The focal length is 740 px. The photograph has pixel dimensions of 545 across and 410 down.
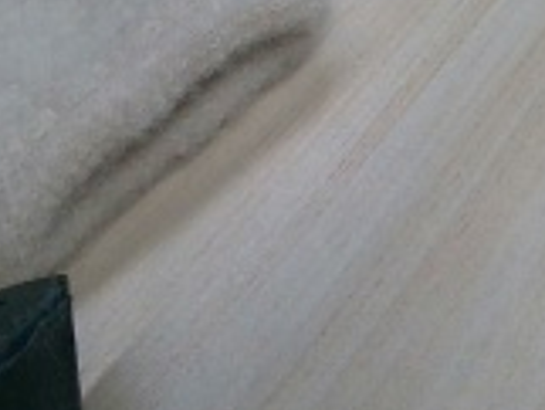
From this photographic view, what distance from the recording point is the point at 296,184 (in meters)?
0.123

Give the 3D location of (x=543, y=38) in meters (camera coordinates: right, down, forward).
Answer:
(0.051, -0.031, 0.138)

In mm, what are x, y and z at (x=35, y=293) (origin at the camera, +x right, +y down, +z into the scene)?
(-27, 10, 84)

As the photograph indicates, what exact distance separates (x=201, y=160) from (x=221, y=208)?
0.010 metres

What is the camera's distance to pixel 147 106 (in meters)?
0.111

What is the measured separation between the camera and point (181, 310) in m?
0.111

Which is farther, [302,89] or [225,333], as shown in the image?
[302,89]

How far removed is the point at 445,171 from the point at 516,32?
36 millimetres

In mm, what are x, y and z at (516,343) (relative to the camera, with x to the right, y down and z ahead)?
(36, 21, 106)

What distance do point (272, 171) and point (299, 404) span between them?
0.040 m

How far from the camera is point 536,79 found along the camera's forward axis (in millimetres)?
133

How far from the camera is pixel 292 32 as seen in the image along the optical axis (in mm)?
126

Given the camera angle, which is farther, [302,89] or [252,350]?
[302,89]

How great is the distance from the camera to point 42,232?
0.355 feet

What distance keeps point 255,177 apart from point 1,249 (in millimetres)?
41

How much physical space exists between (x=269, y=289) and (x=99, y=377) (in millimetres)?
28

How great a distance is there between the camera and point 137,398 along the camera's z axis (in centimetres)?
10.4

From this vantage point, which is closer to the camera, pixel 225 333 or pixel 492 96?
pixel 225 333

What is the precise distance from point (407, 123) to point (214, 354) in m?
0.053

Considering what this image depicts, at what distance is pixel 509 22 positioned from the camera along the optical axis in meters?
0.141

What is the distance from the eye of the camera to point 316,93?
5.24 inches
